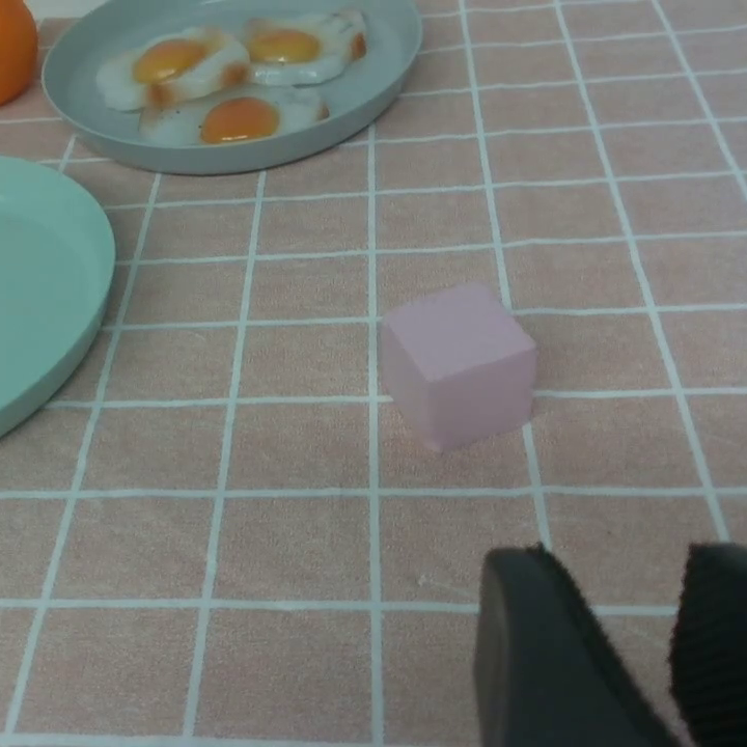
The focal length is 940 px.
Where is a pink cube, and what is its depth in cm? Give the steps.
Pixel: (454, 343)
Opposite edges: (387, 390), (532, 340)
Size in the image = sqrt((532 - 387)^2 + (390 - 340)^2) = 153 px
Real size ≈ 4.9 cm
Distance from the camera = focal length * real size / size in the image = 940 * 4.9 / 153 = 30.1 cm
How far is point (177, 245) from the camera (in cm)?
38.8
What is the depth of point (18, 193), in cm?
41.1
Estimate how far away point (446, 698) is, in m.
0.24
